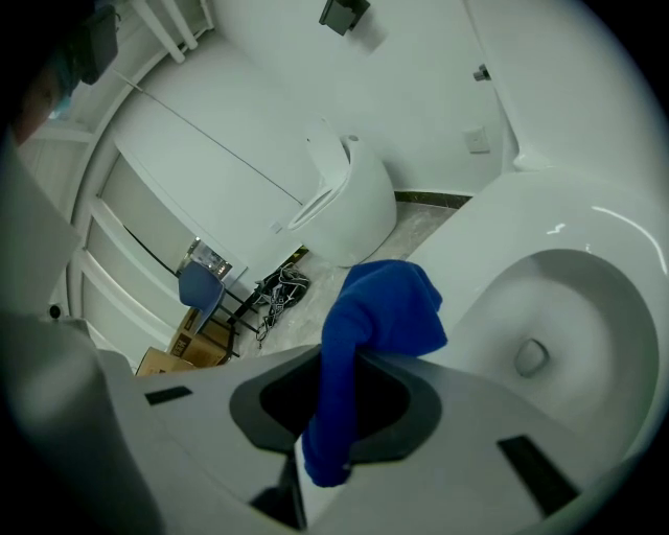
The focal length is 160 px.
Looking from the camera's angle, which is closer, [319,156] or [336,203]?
[336,203]

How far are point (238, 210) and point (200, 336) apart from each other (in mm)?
1196

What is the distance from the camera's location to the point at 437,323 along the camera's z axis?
0.357 feet

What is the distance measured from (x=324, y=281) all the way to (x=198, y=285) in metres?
1.201

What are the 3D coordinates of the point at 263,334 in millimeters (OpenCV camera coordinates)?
(-570, 520, 1113)

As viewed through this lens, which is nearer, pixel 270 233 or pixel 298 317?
pixel 298 317

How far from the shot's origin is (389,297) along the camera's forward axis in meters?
0.104

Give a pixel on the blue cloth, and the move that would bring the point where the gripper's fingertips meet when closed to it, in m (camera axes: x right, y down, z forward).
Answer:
[375, 324], offset (0.033, -0.015, -0.005)

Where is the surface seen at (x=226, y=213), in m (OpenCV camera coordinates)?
(-1.050, -0.520, 1.272)

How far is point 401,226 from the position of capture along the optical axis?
3.068 feet

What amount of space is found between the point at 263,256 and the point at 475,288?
1.712 meters

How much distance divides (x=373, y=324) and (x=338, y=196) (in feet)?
2.319

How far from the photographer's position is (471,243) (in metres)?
0.133

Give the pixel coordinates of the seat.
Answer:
[585, 210]

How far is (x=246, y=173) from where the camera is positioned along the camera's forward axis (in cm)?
117.5

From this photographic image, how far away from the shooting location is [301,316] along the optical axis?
973 mm

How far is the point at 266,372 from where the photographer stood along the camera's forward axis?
2.42 inches

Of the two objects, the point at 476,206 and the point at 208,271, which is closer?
the point at 476,206

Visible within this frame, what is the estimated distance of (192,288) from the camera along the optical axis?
1156 millimetres
